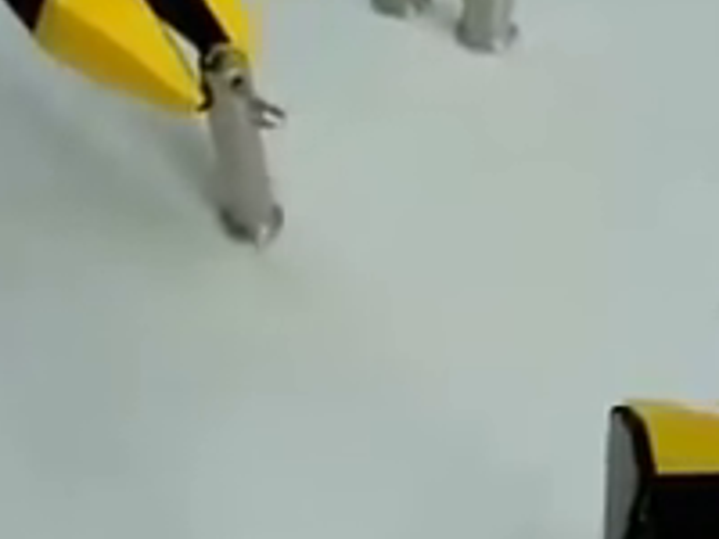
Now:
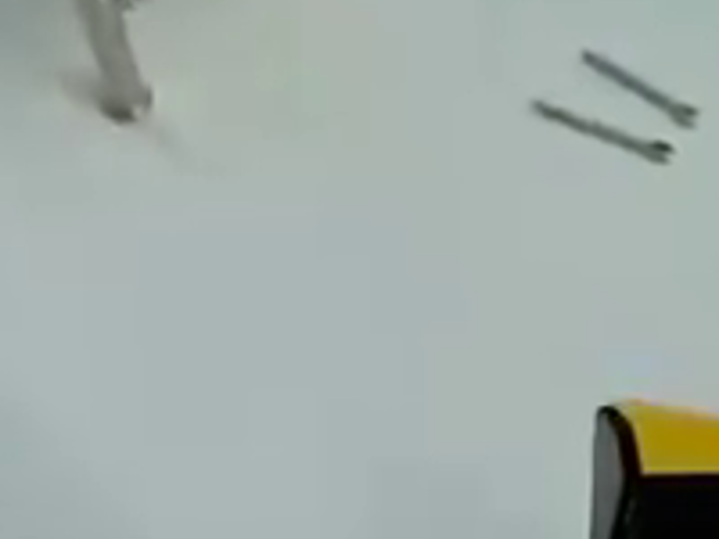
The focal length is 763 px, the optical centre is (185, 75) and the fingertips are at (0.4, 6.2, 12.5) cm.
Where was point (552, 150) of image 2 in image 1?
out of view
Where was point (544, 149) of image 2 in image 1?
out of view
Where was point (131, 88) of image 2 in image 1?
[258, 203]
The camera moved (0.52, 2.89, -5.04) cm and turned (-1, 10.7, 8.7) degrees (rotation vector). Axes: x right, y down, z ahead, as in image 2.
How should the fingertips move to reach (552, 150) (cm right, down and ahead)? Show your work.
Same point in image 1: out of view, so can't triangulate
Depth ~ 22.7 cm
Right of the camera ~ 11.9 cm
Down from the camera ~ 2.4 cm
Offset = (right, down, depth) - fingertips = (11.9, 2.4, 22.7) - (0.4, 6.2, 12.5) = (11.5, -3.8, 10.2) cm
Between the fingers? no
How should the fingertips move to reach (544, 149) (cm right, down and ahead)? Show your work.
Same point in image 1: out of view, so can't triangulate
Depth ~ 22.9 cm
Right of the camera ~ 11.7 cm
Down from the camera ~ 2.4 cm
Offset = (right, down, depth) - fingertips = (11.7, 2.4, 22.9) - (0.4, 6.2, 12.5) = (11.3, -3.8, 10.4) cm
Between the fingers? no
